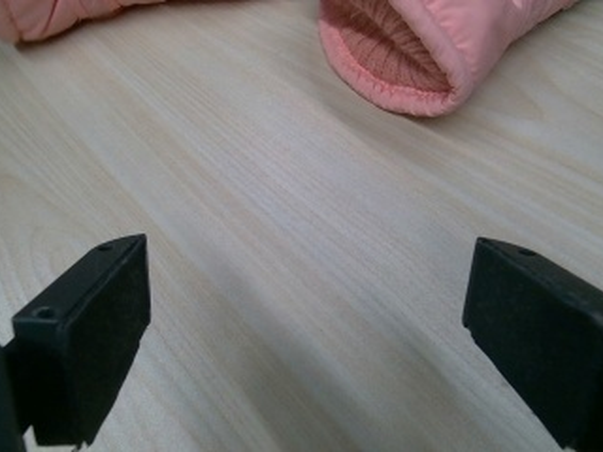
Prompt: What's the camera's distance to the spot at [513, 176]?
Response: The spot at [513, 176] sits 150 millimetres from the camera.

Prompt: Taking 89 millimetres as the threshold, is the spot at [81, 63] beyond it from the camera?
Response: yep

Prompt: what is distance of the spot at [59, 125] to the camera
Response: The depth at the spot at [59, 125] is 178 millimetres.

